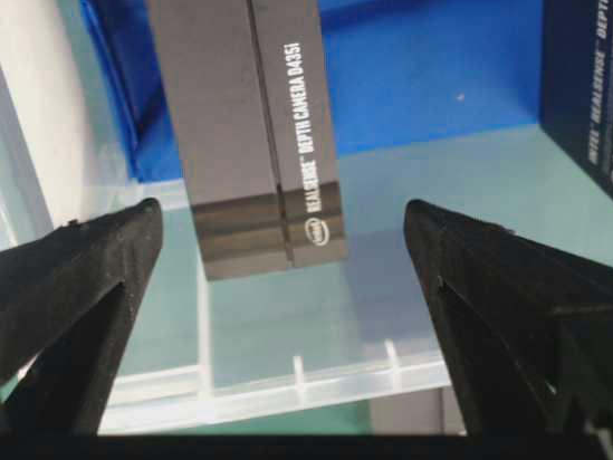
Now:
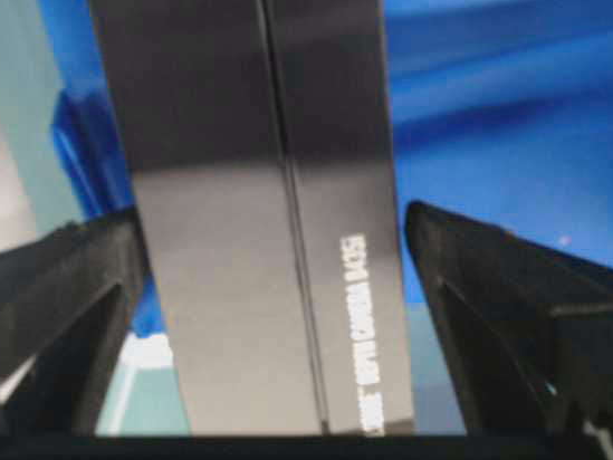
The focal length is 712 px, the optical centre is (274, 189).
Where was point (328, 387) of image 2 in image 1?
[280, 158]
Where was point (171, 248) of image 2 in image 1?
[174, 52]
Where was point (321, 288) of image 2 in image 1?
[273, 82]
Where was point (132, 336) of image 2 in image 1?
[134, 183]
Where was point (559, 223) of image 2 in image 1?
[459, 88]
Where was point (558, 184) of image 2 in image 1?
[456, 56]
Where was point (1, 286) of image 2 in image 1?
on the gripper
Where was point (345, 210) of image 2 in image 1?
[288, 24]
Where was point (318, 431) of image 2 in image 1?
[274, 193]
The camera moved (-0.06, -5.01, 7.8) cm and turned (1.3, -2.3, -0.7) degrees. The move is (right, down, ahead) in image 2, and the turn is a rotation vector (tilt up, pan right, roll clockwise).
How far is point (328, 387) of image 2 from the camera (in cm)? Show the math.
In image 1: (280, 158)
Lens distortion: small
With the camera's turn undone = (280, 158) rotated by (-1.3, 2.3, 0.7) degrees = (309, 174)
Parallax in y = 174 - 387 = -213 px
Pixels from centre = 174 - 189 = -15 px
Depth = (focal length * move down - pixels from centre * move ahead) / parallax = (712 * (-5.01) - (-15) * 7.8) / (-213) = (-3567.12 - (-117)) / (-213) = -3450.12 / (-213) = 16.2 cm
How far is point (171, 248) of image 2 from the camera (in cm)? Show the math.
In image 1: (174, 52)
Lens distortion: small
With the camera's turn undone = (174, 52) rotated by (-1.3, 2.3, 0.7) degrees = (205, 68)
Parallax in y = 68 - 248 = -180 px
Pixels from centre = 68 - 189 = -121 px
Depth = (focal length * move down - pixels from centre * move ahead) / parallax = (712 * (-5.01) - (-121) * 7.8) / (-180) = (-3567.12 - (-943.8)) / (-180) = -2623.32 / (-180) = 14.6 cm
